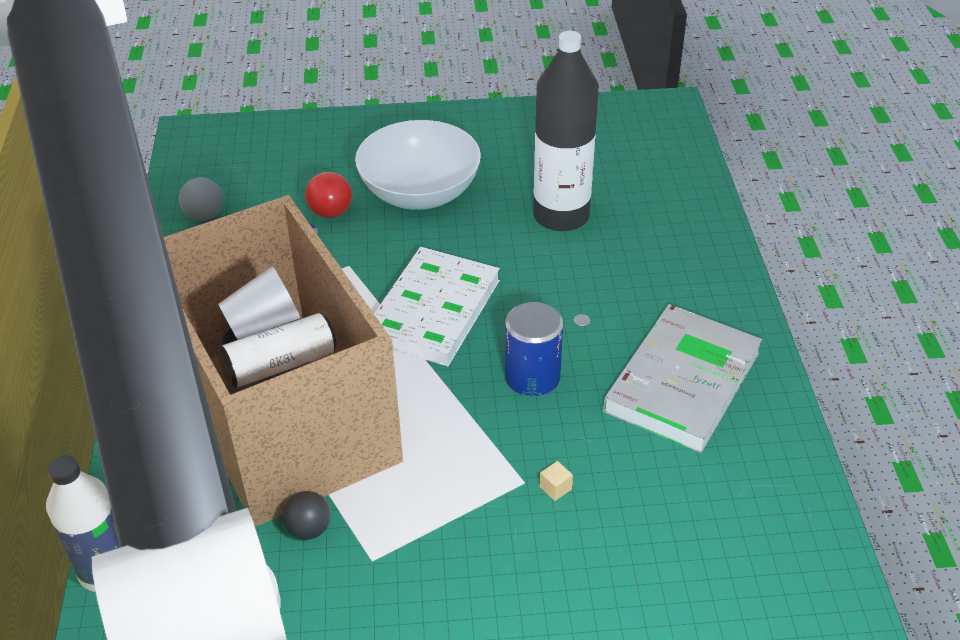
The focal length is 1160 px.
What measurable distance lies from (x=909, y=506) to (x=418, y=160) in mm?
1367

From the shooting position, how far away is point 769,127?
11.476ft

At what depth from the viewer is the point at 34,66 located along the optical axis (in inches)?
28.59

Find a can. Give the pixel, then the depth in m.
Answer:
[533,349], 1.469 m

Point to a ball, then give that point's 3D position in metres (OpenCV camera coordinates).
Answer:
(201, 199), at (-0.421, -0.182, 1.756)

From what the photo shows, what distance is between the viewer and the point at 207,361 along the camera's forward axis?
1285 millimetres

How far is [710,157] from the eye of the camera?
190.5 centimetres

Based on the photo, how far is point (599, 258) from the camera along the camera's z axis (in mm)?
1731

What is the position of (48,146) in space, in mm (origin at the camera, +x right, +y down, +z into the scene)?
(-264, -106, 710)

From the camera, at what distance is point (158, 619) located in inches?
24.02

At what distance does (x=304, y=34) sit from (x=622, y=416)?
274.5 centimetres

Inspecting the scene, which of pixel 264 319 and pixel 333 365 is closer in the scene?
pixel 333 365

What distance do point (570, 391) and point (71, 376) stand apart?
949 mm

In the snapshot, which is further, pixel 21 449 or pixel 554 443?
pixel 21 449

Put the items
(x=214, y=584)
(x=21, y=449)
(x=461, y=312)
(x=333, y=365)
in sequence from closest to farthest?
(x=214, y=584) → (x=333, y=365) → (x=461, y=312) → (x=21, y=449)

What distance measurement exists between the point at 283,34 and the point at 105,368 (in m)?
3.42

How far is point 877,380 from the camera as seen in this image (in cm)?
276.5

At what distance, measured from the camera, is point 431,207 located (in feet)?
5.85

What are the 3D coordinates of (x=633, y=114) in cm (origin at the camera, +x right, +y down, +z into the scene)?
(26.3, -35.2, 199.4)
